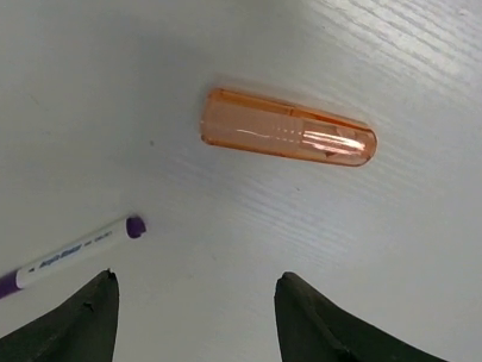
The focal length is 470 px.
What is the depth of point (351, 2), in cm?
20.3
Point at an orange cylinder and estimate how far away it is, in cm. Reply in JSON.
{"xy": [288, 126], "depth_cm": 22.1}
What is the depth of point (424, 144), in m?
0.229
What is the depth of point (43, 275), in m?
0.287
